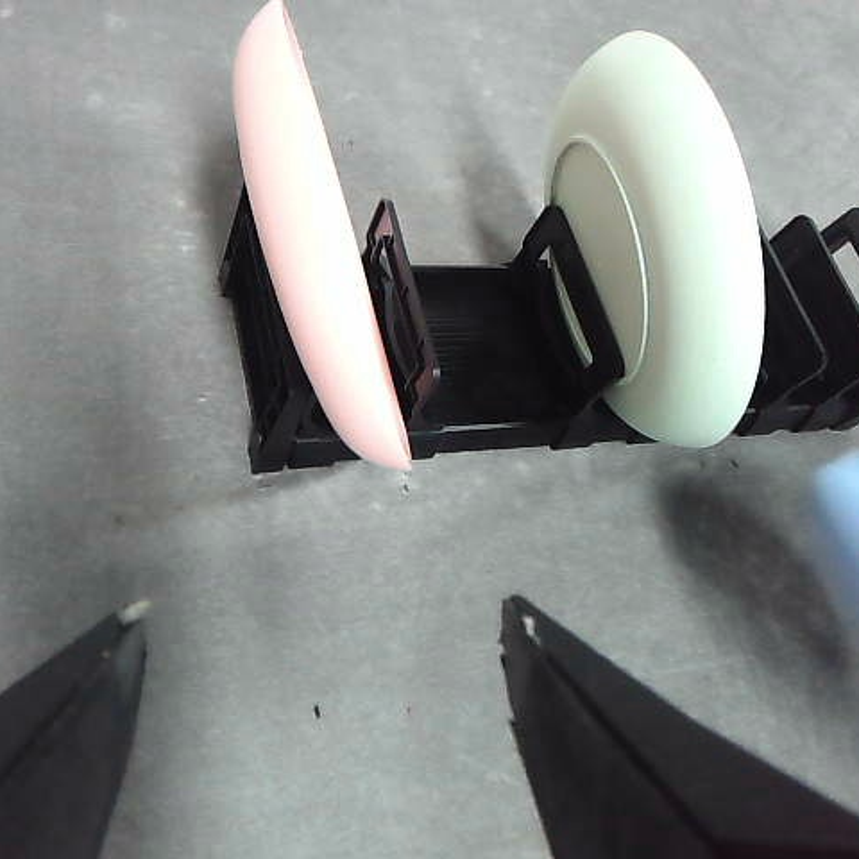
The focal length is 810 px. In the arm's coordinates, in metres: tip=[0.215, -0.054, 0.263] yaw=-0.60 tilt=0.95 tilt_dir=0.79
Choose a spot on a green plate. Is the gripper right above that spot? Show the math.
Green plate: pixel (670, 251)
Where the gripper would land: (180, 827)
Offset right in the image ~ 0.161 m
Offset up in the image ~ 0.192 m
Image right, in the arm's axes = (cos(yaw), sin(yaw)) = (cos(-0.60), sin(-0.60)) = (0.825, -0.565)
Image up, in the arm's axes = (-sin(yaw), cos(yaw)) = (0.565, 0.825)
Move = offset right * image right + offset up * image up = 0.161 * (0.825, -0.565) + 0.192 * (0.565, 0.825) = (0.241, 0.067) m
New position = tip + move = (0.215, -0.054) + (0.241, 0.067) = (0.456, 0.013) m
Distance to move = sqrt(0.241**2 + 0.067**2) = 0.250 m
Lined up (within 0.02 m)? 0.250 >= 0.02, so no
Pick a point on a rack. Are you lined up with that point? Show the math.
Rack: pixel (489, 349)
Where the gripper would land: (180, 827)
Offset right in the image ~ 0.151 m
Offset up in the image ~ 0.247 m
Image right, in the arm's axes = (cos(yaw), sin(yaw)) = (cos(-0.60), sin(-0.60)) = (0.825, -0.565)
Image up, in the arm's axes = (-sin(yaw), cos(yaw)) = (0.565, 0.825)
Move = offset right * image right + offset up * image up = 0.151 * (0.825, -0.565) + 0.247 * (0.565, 0.825) = (0.264, 0.118) m
New position = tip + move = (0.215, -0.054) + (0.264, 0.118) = (0.479, 0.064) m
Distance to move = sqrt(0.264**2 + 0.118**2) = 0.289 m
Lined up (within 0.02 m)? 0.289 >= 0.02, so no
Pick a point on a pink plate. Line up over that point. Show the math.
Pink plate: pixel (314, 233)
Where the gripper would land: (180, 827)
Offset right in the image ~ 0.014 m
Offset up in the image ~ 0.160 m
Image right, in the arm's axes = (cos(yaw), sin(yaw)) = (cos(-0.60), sin(-0.60)) = (0.825, -0.565)
Image up, in the arm's axes = (-sin(yaw), cos(yaw)) = (0.565, 0.825)
Move = offset right * image right + offset up * image up = 0.014 * (0.825, -0.565) + 0.160 * (0.565, 0.825) = (0.102, 0.124) m
New position = tip + move = (0.215, -0.054) + (0.102, 0.124) = (0.317, 0.070) m
Distance to move = sqrt(0.102**2 + 0.124**2) = 0.161 m
Lined up before moving (within 0.02 m)? 0.161 >= 0.02, so no
